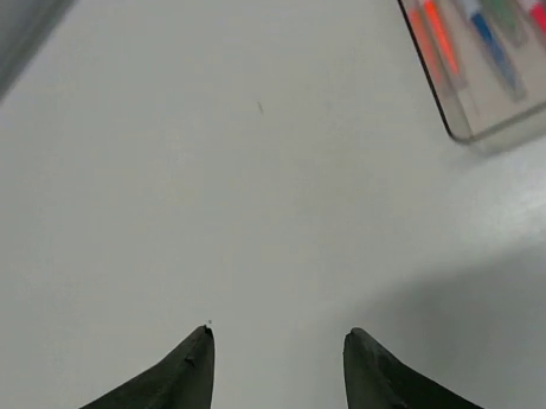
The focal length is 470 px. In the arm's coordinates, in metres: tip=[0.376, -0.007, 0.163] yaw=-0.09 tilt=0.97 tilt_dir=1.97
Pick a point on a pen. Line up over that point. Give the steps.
Pen: at (496, 56)
Going straight down, the gripper lands at: (435, 293)
Gap right in the image ≈ 0.036 m
Gap up in the image ≈ 0.136 m
Image right, in the arm's axes = (cos(yaw), sin(yaw)) = (cos(-0.09), sin(-0.09)) = (0.996, -0.090)
Image up, in the arm's axes = (-sin(yaw), cos(yaw)) = (0.090, 0.996)
Move = gap right * image right + gap up * image up = 0.036 * (0.996, -0.090) + 0.136 * (0.090, 0.996) = (0.048, 0.132) m
Target = tip + move = (0.376, -0.007) + (0.048, 0.132) = (0.424, 0.125) m
Distance to move = sqrt(0.048^2 + 0.132^2) = 0.140 m
Lined up already (within 0.02 m)? 0.140 >= 0.02, so no
